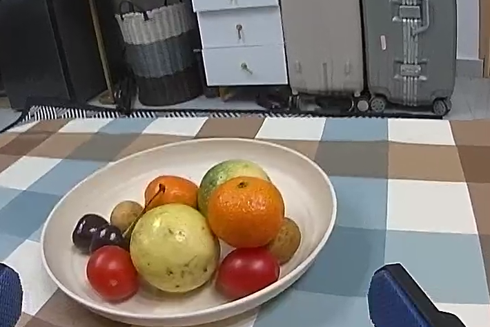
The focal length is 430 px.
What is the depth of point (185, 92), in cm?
222.9
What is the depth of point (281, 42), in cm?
183.1
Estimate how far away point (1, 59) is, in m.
2.67
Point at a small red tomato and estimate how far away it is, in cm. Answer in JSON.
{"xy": [112, 272], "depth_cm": 25.4}
